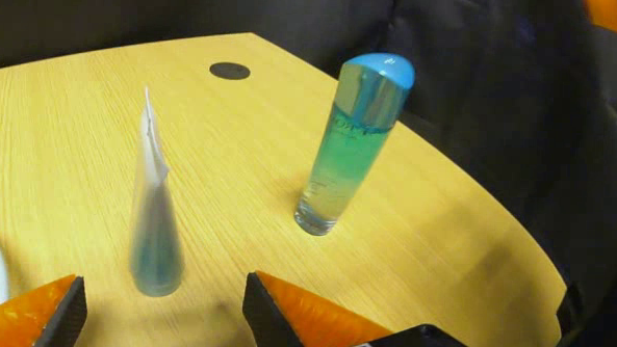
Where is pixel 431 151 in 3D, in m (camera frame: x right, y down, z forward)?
(0.152, -0.025, 0.380)

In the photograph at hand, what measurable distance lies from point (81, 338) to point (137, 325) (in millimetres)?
34

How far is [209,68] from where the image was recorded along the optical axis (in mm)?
405

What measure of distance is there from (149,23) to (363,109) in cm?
40.5

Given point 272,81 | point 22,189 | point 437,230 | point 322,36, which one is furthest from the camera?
point 322,36

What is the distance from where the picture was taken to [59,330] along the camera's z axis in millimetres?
79

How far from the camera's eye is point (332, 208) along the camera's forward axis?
0.226m

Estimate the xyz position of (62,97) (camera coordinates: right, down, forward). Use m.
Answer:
(-0.261, -0.095, 0.275)

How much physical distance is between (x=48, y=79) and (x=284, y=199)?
32.6 centimetres

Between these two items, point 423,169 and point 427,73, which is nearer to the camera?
point 423,169

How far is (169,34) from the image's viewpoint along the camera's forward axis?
0.439 meters

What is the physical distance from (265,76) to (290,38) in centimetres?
24.2

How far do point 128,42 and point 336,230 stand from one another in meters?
0.416

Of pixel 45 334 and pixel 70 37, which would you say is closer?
pixel 45 334

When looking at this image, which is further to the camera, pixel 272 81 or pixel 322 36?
pixel 322 36

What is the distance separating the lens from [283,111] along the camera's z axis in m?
0.366

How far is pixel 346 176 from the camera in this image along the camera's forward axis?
0.667 feet

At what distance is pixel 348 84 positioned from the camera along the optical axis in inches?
6.71

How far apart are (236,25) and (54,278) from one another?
0.521 meters

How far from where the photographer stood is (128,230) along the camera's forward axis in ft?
0.637

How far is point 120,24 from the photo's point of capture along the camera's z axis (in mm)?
367

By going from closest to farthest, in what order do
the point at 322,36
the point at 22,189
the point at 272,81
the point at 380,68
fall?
the point at 380,68
the point at 22,189
the point at 272,81
the point at 322,36

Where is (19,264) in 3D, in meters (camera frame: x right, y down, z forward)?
(-0.171, 0.074, 0.141)
